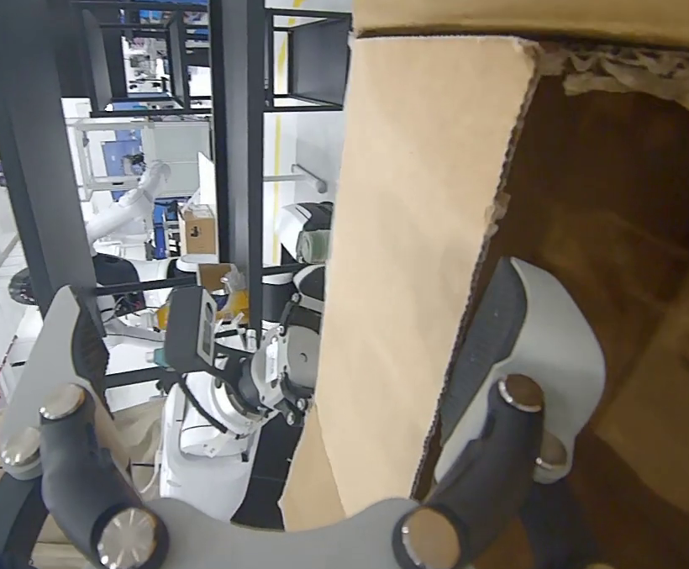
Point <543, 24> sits nine centimetres from the camera.
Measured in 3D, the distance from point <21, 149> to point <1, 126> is four centimetres.
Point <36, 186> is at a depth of fifty-two centimetres.
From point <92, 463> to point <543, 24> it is twelve centimetres.
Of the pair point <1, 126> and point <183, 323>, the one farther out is point <1, 126>.
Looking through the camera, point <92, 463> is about seven centimetres away.
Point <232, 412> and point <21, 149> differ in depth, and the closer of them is point <232, 412>.
